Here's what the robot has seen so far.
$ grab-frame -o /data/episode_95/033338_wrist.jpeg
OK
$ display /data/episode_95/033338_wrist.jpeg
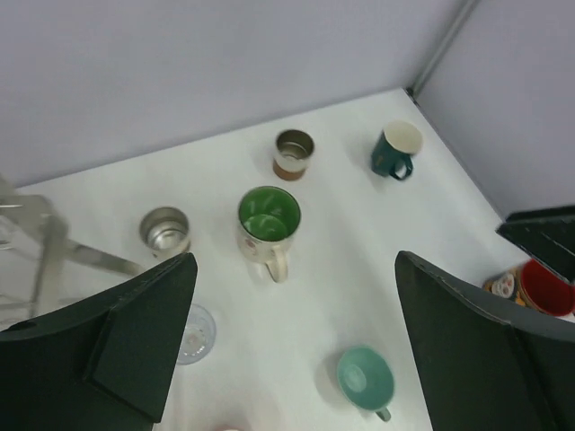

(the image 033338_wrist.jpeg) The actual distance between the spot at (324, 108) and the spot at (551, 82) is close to 45.3 centimeters.
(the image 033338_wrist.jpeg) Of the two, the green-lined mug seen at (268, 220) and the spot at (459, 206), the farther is the spot at (459, 206).
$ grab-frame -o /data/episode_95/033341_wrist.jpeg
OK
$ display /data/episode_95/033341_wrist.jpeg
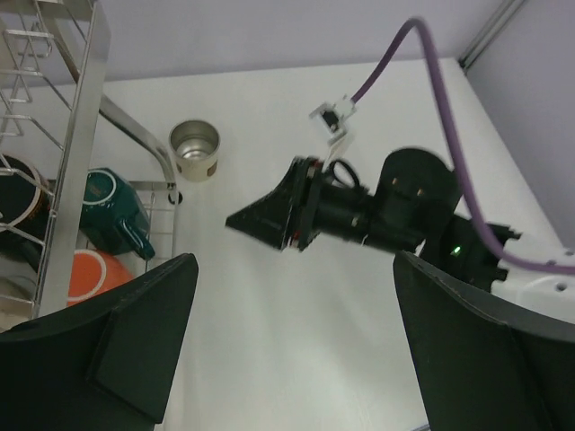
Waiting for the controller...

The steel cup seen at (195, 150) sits 59.9 centimeters from the camera.
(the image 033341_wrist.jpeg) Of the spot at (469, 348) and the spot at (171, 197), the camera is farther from the spot at (171, 197).
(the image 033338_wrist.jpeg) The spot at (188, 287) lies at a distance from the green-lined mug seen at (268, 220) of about 51.3 centimeters.
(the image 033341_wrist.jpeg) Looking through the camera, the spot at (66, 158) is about 20.0 centimeters away.
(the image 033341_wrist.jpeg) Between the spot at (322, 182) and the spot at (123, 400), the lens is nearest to the spot at (123, 400).
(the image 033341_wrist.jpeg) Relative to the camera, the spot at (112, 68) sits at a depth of 63.5 centimeters.
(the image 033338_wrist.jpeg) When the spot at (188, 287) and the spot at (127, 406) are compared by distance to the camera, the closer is the spot at (127, 406).
